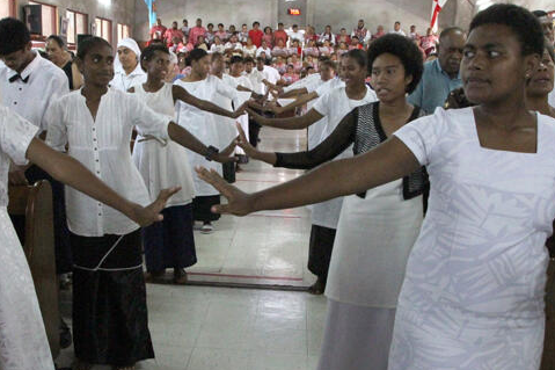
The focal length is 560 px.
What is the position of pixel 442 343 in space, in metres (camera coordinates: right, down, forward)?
(0.39, 0.38, 1.36)

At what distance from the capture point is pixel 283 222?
19.2 ft

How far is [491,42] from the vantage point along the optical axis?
1.36 m

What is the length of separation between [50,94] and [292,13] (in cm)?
1943

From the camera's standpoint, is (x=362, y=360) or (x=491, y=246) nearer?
(x=491, y=246)

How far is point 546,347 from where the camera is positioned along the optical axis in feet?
5.04

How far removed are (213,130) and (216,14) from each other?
16.9m

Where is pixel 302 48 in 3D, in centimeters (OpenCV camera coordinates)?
(79, -434, 1793)

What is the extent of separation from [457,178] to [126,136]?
72.9 inches

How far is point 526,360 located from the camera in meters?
1.39

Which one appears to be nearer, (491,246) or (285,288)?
(491,246)

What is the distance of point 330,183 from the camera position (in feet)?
4.54

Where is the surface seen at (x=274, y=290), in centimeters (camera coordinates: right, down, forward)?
(-3, 75, 402)

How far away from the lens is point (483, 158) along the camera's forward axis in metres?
1.32

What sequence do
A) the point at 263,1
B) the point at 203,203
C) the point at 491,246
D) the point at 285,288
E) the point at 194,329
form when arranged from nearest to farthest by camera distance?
the point at 491,246
the point at 194,329
the point at 285,288
the point at 203,203
the point at 263,1

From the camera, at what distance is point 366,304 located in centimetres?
247

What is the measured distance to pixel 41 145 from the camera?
176 cm

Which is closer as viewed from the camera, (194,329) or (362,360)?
(362,360)

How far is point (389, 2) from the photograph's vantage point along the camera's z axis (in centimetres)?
2162

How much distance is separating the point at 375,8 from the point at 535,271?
21667 millimetres

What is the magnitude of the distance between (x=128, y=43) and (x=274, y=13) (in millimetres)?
16475

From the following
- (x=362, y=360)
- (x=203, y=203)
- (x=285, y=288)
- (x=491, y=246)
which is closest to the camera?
(x=491, y=246)

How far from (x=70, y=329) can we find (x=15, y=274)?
1793 mm
